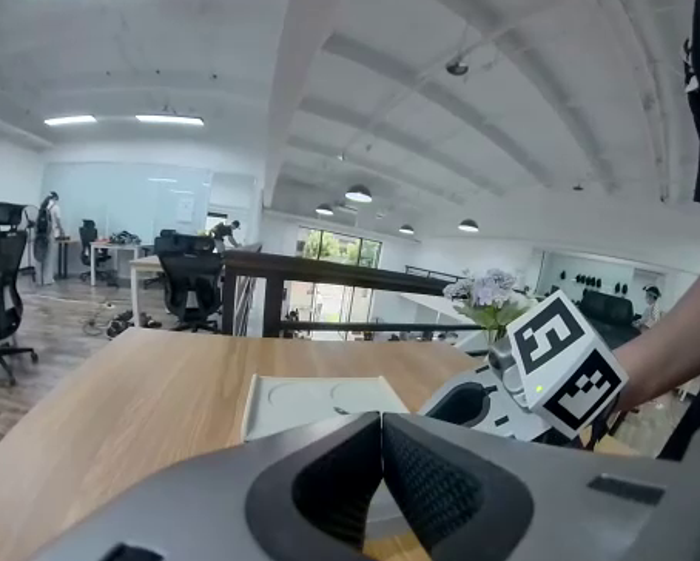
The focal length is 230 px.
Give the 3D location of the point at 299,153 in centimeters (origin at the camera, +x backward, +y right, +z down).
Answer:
(-495.6, -115.7, -284.0)

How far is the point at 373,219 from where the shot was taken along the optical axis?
646.2 centimetres

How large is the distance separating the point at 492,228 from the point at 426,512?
718.6 cm

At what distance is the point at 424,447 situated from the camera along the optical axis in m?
0.068

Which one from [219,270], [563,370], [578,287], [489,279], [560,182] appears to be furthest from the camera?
[578,287]

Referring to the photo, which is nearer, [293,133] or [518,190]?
[293,133]

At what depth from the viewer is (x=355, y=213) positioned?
6.376 metres

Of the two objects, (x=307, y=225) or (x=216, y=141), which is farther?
(x=307, y=225)

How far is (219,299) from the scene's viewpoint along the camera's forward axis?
205.5 cm

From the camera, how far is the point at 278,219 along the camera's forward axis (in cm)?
606.7

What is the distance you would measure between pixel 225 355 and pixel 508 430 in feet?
2.122

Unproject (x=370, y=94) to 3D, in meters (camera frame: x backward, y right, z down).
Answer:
(-3.189, 0.244, -2.933)

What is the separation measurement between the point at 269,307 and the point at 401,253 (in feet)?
20.163

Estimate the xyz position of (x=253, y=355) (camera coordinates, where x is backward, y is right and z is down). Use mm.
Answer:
(-612, -270, 202)

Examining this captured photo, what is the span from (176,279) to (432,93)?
13.094 feet

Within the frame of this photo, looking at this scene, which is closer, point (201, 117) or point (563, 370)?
point (563, 370)

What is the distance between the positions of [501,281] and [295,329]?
27.63 inches

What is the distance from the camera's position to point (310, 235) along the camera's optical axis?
6.212m

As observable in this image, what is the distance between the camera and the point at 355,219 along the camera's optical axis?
252.94 inches

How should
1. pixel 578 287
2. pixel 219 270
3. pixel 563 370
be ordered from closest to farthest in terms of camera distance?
pixel 563 370 < pixel 219 270 < pixel 578 287

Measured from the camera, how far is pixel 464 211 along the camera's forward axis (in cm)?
611.0

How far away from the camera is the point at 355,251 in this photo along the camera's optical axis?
642.6 cm

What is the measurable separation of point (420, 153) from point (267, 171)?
115.79 inches
